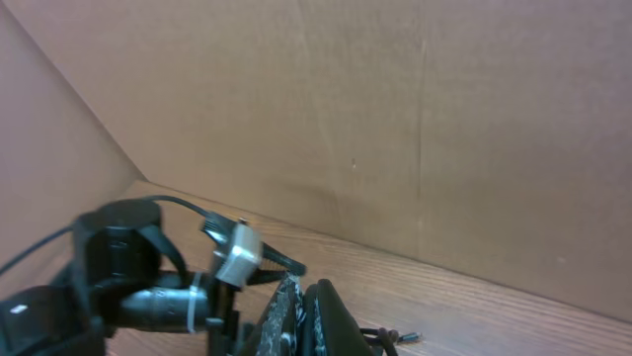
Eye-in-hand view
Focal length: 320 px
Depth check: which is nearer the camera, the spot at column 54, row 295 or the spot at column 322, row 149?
spot at column 54, row 295

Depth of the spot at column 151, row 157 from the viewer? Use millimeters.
839

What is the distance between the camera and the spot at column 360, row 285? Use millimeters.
596

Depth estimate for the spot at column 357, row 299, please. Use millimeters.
579

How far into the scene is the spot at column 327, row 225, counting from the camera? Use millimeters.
667

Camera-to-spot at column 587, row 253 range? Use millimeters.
410

